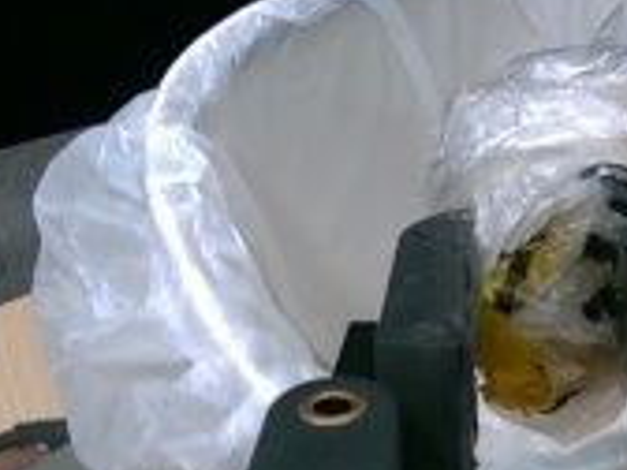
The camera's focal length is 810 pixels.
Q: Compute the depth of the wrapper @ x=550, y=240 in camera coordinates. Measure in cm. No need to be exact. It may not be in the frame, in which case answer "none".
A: 9
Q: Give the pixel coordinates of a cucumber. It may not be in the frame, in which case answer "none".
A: none
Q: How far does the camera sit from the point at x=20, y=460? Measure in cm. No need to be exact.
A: 29
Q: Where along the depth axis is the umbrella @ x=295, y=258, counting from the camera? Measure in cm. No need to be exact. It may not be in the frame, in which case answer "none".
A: none
